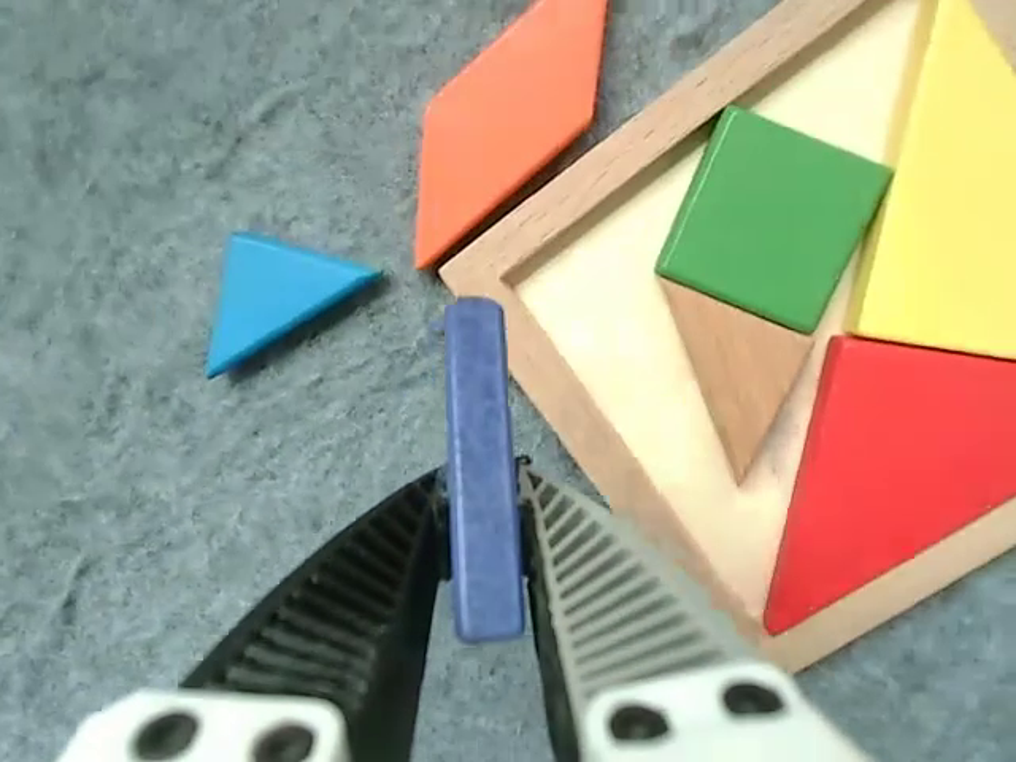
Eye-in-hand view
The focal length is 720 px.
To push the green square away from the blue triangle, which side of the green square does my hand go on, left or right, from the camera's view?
left
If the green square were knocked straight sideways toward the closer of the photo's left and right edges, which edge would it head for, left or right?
right
